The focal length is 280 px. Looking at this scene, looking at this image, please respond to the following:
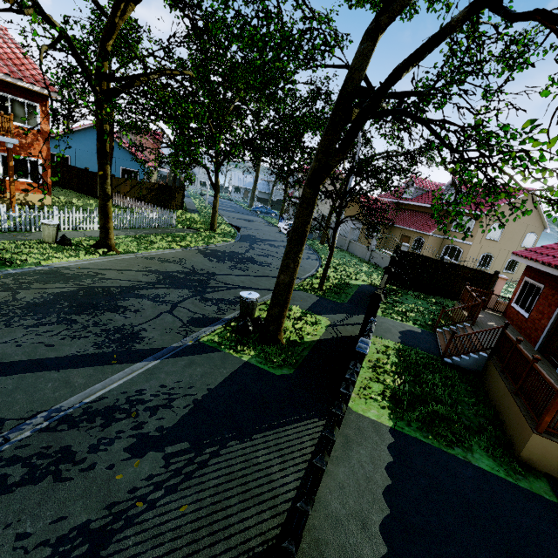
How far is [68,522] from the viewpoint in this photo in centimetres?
336

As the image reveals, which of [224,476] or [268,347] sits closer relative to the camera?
[224,476]

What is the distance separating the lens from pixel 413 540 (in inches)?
153

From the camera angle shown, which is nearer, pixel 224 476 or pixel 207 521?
pixel 207 521

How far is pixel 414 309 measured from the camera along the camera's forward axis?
44.9ft

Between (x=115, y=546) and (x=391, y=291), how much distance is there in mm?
16131

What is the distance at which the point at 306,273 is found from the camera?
682 inches

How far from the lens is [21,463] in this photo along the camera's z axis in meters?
3.92

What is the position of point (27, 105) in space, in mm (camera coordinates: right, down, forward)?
(-14228, -9789, 15781)

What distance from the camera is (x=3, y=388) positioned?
5020mm

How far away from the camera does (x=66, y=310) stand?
305 inches

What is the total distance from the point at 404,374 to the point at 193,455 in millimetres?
5987

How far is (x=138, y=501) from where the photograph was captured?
146 inches

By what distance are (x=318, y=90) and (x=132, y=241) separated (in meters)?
22.1

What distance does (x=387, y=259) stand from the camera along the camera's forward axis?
77.6ft

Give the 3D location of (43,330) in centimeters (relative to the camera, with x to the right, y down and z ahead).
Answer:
(-572, 124, 677)

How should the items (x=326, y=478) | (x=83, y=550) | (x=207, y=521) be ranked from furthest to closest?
(x=326, y=478), (x=207, y=521), (x=83, y=550)

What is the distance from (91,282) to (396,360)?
10603mm

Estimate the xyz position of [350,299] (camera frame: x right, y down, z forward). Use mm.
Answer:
(3504, 1010, 13758)

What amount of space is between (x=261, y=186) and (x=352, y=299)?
6192 cm

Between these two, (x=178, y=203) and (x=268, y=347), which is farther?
(x=178, y=203)

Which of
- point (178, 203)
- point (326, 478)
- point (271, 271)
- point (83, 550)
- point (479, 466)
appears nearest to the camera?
point (83, 550)

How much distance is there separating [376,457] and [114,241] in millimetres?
14304
